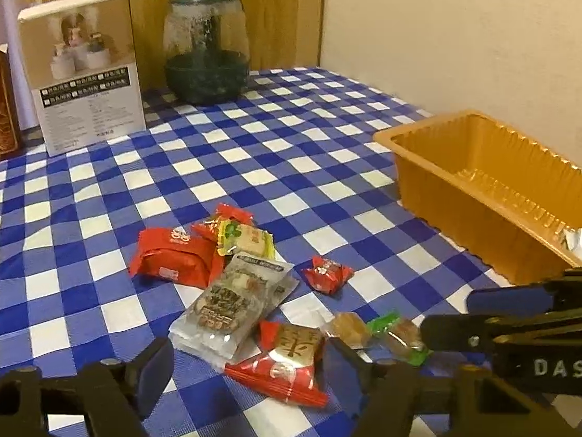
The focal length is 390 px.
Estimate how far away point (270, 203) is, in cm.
34.8
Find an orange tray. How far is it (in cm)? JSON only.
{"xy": [494, 172], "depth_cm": 38.6}
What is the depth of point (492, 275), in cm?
27.2
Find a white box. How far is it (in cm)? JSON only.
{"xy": [78, 42], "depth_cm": 36.8}
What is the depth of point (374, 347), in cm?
22.3
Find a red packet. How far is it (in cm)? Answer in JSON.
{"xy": [176, 257], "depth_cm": 26.1}
